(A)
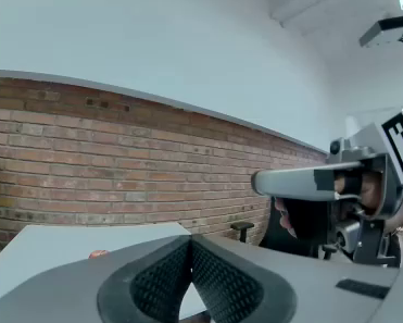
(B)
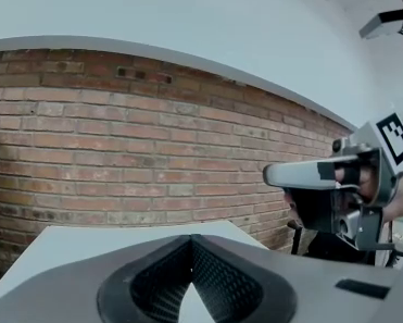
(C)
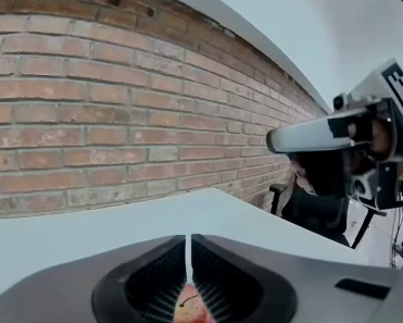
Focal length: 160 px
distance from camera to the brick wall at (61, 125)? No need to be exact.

That's 32 cm.

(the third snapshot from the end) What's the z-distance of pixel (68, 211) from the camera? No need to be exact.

Looks like 61 cm.

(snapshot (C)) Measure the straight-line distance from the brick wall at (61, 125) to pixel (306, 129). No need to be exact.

Roughly 48 cm in a straight line.

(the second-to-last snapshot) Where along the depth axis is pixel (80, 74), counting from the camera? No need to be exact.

It's 48 cm away.

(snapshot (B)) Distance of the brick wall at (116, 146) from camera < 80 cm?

yes

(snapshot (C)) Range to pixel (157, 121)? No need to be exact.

Close to 49 cm.

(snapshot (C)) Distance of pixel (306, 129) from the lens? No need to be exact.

Maybe 14 cm.

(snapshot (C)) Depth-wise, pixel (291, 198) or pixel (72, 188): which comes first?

Pixel (72, 188) is closest.

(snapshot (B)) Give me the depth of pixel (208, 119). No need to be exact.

I'd estimate 71 cm.

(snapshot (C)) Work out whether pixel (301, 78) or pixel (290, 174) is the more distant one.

My answer is pixel (290, 174).

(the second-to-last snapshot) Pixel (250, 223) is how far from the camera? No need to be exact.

About 86 cm from the camera.

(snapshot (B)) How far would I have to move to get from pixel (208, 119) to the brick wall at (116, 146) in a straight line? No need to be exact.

Around 39 cm, point to point.

